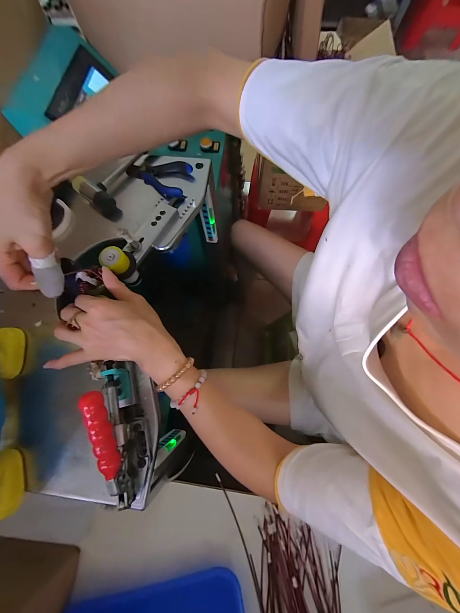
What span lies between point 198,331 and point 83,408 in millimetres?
789

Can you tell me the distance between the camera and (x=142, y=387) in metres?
0.332

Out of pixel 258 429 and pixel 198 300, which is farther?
pixel 198 300

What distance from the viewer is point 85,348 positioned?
0.281m

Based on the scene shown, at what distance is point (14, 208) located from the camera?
0.231 meters

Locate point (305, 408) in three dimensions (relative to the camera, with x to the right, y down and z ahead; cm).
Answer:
(15.6, 21.0, 49.3)

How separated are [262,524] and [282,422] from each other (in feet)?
0.597

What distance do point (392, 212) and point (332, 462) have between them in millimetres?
246

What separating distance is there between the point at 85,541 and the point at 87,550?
14mm

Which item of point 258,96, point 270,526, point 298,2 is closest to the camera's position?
point 258,96

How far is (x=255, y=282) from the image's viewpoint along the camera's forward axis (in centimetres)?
105.8

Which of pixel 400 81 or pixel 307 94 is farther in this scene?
pixel 307 94

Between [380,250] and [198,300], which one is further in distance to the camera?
[198,300]

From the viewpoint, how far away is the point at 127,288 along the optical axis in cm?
31.7

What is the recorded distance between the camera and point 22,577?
0.312 metres

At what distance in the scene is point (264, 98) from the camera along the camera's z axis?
218 mm

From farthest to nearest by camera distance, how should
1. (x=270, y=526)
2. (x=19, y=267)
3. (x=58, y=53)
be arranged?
(x=58, y=53) > (x=270, y=526) > (x=19, y=267)

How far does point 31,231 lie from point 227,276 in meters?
0.804

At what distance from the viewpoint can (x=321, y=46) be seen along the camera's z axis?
696 mm

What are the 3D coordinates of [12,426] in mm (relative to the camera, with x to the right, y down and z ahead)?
(-298, 164, 326)

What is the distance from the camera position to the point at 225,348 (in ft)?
3.495

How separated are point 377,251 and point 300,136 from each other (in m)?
0.135

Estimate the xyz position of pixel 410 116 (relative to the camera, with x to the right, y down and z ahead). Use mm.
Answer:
(124, -131, 164)
